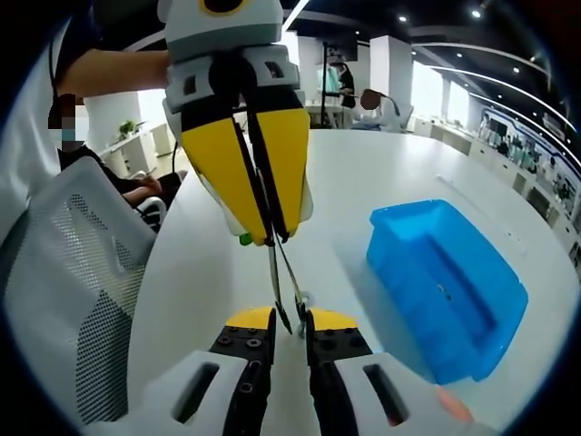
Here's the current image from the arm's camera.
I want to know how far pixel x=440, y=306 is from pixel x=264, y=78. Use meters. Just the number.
0.167
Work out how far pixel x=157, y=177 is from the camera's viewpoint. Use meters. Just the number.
2.223
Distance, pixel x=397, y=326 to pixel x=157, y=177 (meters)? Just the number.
3.006
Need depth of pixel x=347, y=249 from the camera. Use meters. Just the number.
0.195
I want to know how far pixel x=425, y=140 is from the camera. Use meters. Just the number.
0.692
